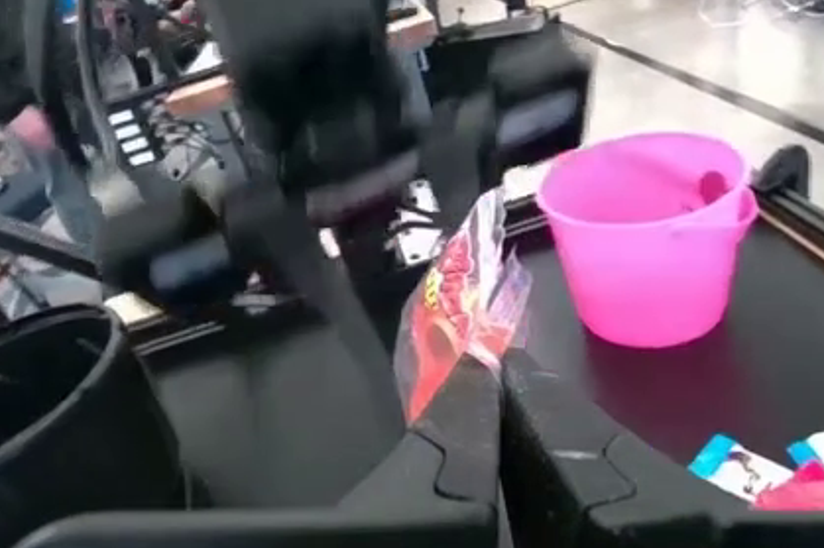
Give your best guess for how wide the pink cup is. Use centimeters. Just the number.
13.2
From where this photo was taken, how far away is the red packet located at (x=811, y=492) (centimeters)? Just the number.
33.2
